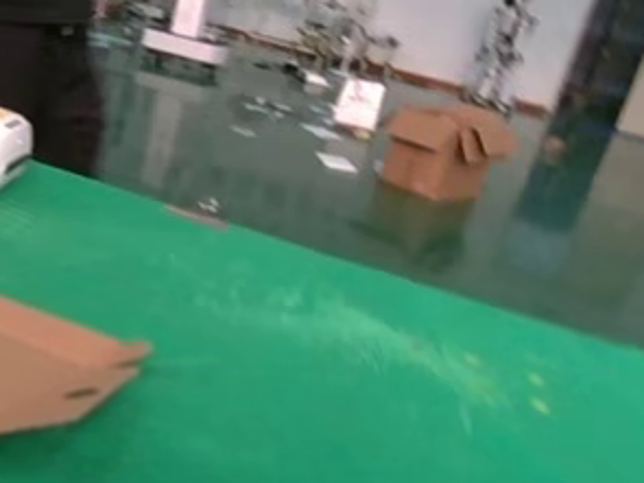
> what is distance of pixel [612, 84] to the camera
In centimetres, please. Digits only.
565.4
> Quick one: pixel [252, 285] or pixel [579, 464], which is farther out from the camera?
pixel [252, 285]
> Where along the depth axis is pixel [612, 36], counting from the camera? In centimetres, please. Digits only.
561.1
